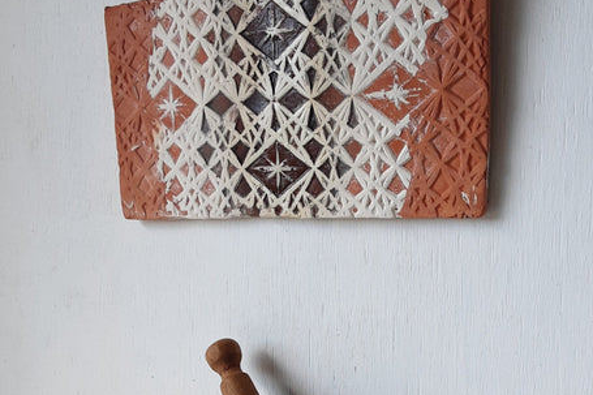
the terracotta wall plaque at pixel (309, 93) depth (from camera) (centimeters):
68.1
